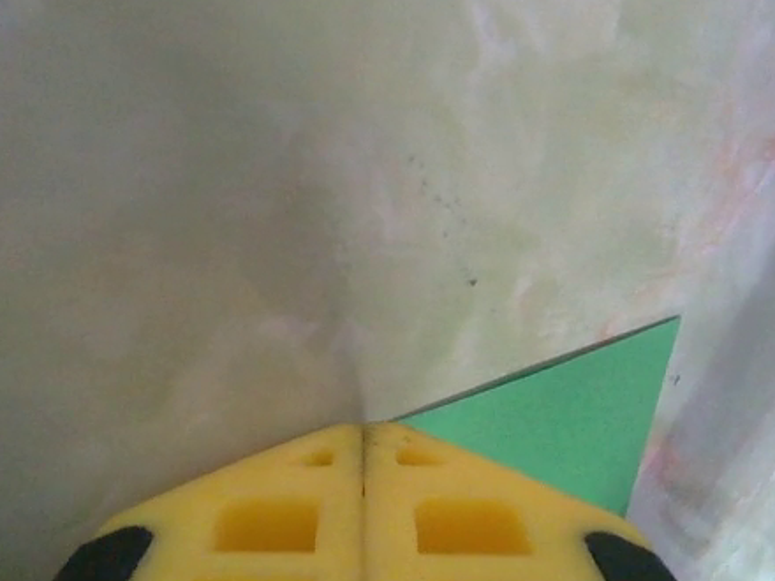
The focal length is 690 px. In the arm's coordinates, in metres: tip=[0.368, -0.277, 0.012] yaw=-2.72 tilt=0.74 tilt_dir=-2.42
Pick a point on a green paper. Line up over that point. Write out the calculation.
Green paper: pixel (569, 423)
Where the gripper would land: (363, 414)
Gap right in the image: about 0.053 m
Gap up in the image: about -0.025 m
Image right, in the arm's axes = (cos(yaw), sin(yaw)) = (cos(-2.72), sin(-2.72)) = (-0.912, -0.409)
Image up, in the arm's axes = (-sin(yaw), cos(yaw)) = (0.409, -0.912)
Move = gap right * image right + gap up * image up = 0.053 * (-0.912, -0.409) + (-0.025) * (0.409, -0.912) = (-0.059, 0.001) m
New position = tip + move = (0.368, -0.277) + (-0.059, 0.001) = (0.309, -0.276) m
Distance to move = sqrt((-0.059)^2 + 0.001^2) = 0.059 m
Already lined up (within 0.02 m)? 0.059 >= 0.02, so no
